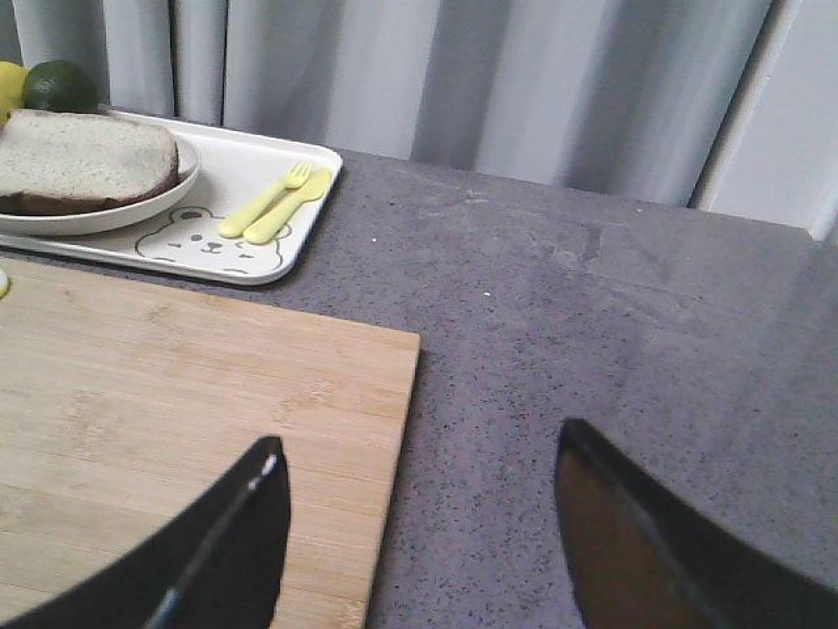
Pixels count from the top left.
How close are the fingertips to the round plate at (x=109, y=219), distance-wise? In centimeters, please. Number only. 44.8
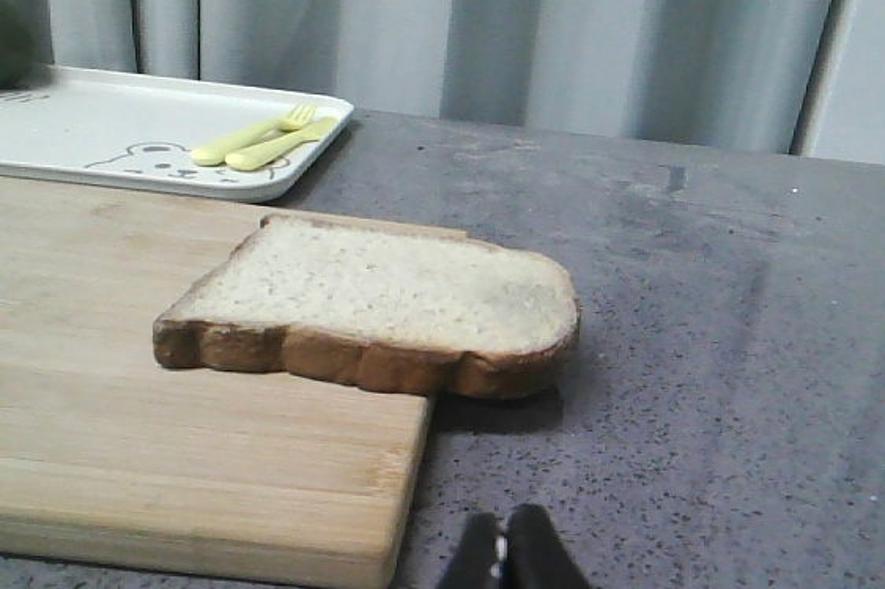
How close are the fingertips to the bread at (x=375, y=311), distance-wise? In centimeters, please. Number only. 17.2
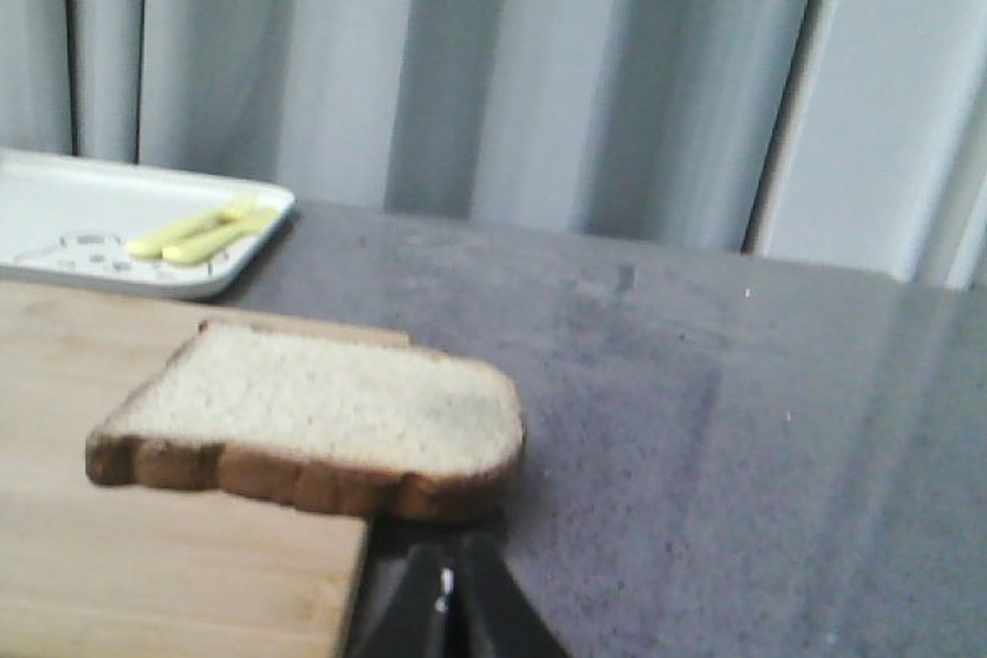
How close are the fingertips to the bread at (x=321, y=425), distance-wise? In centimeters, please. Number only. 18.0
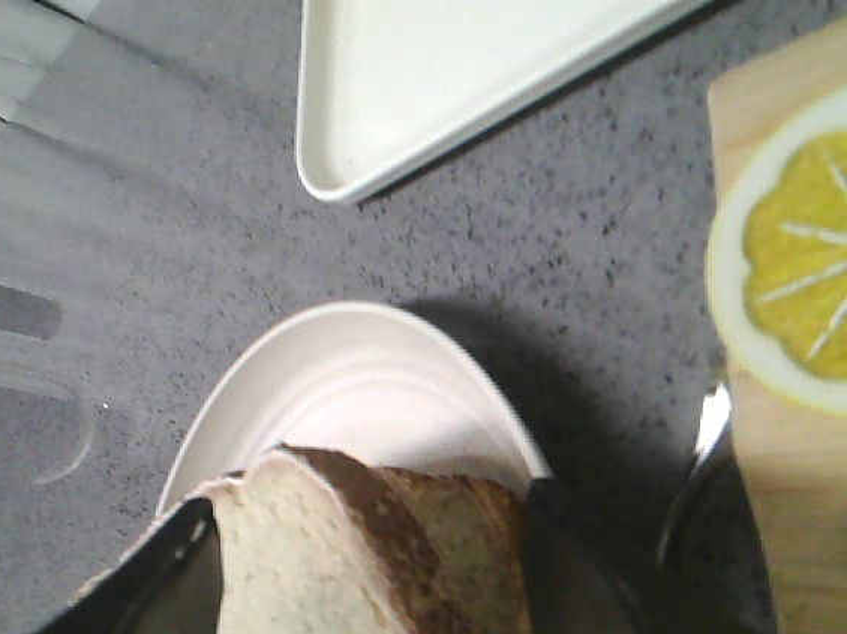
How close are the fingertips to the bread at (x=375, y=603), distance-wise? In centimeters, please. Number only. 2.8
